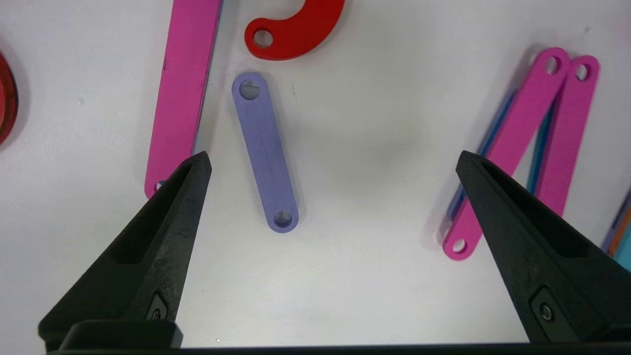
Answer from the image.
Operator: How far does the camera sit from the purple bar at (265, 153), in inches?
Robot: 6.6 in
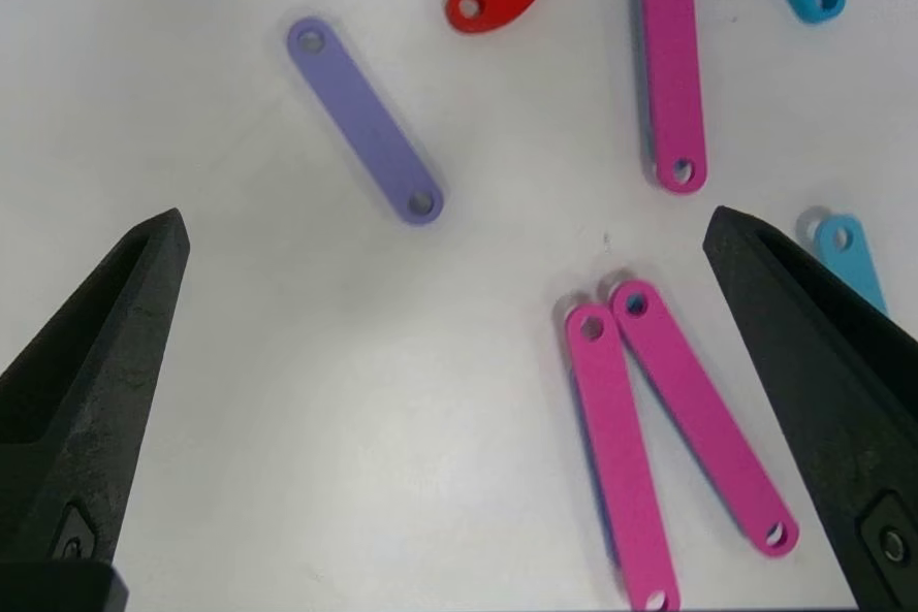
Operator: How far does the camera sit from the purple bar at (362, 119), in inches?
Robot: 9.6 in
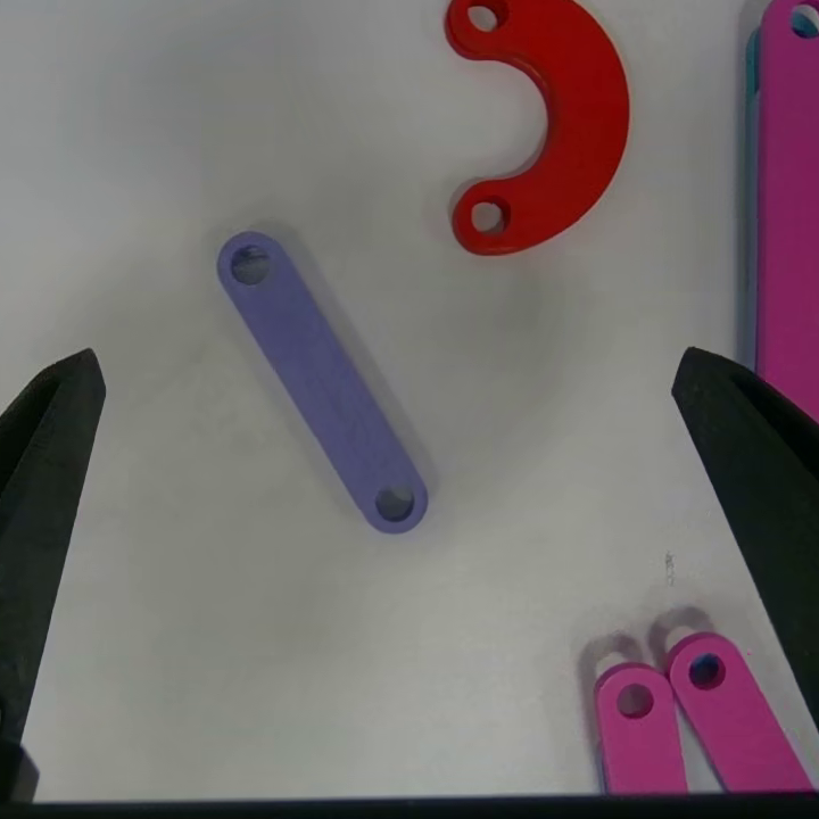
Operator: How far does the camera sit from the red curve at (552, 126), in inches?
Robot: 7.4 in
